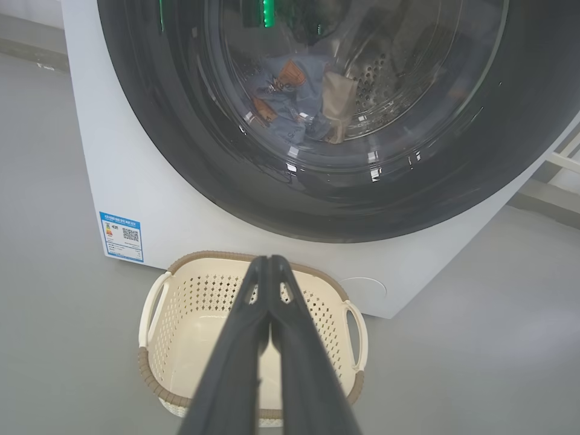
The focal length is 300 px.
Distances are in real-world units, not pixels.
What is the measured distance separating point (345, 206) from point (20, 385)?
48.8 centimetres

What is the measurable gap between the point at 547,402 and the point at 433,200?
0.546 meters

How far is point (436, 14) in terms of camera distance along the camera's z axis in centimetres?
29.0

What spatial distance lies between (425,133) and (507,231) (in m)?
0.915

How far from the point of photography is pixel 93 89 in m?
0.321

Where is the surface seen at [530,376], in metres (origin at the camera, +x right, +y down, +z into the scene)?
(0.488, 0.324, 0.601)

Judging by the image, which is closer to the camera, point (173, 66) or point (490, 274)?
point (173, 66)

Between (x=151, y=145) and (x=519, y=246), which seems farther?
(x=519, y=246)

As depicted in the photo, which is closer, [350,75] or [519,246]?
[350,75]

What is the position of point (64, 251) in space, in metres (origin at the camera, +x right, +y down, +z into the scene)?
(-0.411, 0.062, 0.515)

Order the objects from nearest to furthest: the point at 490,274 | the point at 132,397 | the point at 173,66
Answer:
the point at 173,66, the point at 132,397, the point at 490,274

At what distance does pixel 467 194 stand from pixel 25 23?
131.2cm

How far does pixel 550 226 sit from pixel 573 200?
239mm

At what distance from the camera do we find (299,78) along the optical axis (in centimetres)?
37.6

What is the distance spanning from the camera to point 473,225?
43.4cm

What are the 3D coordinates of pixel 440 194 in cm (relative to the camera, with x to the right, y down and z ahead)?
(17.4, -2.7, 34.6)

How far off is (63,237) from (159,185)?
291mm

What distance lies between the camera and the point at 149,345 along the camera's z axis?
13.42 inches

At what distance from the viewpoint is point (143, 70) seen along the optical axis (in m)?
0.278

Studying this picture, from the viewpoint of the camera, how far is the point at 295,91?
0.384 meters

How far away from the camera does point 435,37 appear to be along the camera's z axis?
1.002 feet

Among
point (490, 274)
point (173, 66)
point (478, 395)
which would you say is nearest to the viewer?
point (173, 66)

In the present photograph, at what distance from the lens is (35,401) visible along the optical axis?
35.6 cm
